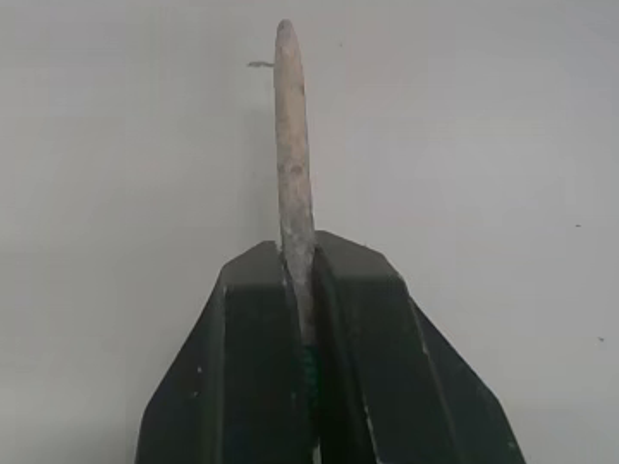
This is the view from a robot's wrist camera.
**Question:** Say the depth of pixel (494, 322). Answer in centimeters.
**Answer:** 11.2 centimeters.

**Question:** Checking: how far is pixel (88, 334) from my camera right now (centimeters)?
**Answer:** 10.5 centimeters.

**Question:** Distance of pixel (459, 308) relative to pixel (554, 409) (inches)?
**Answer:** 0.8 inches.

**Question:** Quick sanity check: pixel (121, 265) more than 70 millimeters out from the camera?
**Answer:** Yes.

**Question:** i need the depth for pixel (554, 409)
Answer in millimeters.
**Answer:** 107 millimeters.

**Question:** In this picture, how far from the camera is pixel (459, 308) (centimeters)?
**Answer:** 11.2 centimeters.

